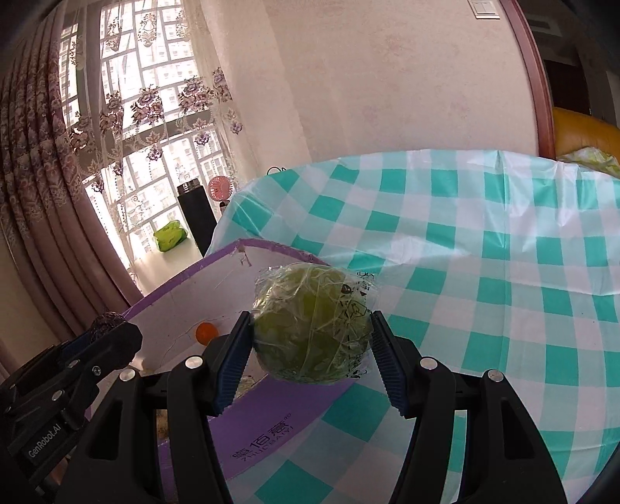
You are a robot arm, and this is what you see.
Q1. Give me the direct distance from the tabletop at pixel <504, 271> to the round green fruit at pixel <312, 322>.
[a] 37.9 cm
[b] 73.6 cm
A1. [a]

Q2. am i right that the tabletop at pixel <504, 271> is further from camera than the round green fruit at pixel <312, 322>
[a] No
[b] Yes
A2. [b]

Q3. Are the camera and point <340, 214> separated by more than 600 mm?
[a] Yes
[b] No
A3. [b]

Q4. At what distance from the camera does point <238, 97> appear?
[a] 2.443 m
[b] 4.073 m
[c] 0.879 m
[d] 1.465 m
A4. [c]

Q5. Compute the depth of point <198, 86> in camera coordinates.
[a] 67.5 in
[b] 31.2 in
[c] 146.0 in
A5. [b]

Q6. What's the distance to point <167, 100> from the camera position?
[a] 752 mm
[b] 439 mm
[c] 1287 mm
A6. [a]

